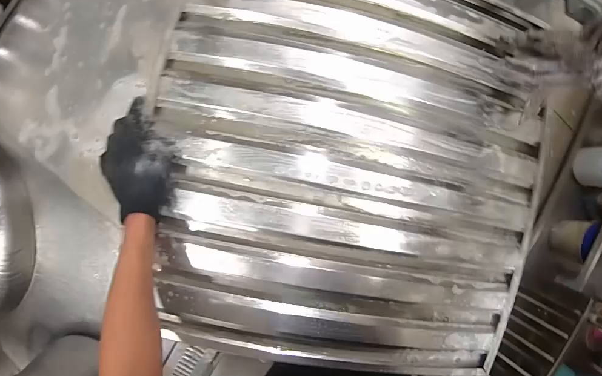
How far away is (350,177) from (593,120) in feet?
4.69

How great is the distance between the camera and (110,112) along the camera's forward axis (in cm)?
52.4

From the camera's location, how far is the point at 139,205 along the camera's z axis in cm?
44.1

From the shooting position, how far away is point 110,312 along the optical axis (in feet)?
1.20

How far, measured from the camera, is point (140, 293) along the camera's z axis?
0.39 meters

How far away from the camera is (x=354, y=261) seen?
1.763ft

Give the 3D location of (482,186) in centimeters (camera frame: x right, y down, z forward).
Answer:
(28.7, -0.4, 54.1)

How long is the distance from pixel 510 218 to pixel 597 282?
2.410 feet

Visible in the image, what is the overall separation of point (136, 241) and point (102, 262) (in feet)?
0.83

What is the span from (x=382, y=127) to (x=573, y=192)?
1173mm

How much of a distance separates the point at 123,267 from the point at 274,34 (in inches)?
14.88

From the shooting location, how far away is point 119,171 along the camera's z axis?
464 mm

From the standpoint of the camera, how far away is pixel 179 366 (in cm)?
60.8

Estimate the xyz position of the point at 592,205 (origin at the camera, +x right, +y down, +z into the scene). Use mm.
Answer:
(1135, 57, 1125)

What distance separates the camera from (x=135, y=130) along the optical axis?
0.47m

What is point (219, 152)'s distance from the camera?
1.679ft

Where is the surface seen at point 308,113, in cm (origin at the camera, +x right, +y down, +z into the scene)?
(1.0, -10.5, 51.9)

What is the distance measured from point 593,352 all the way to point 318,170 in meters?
1.01
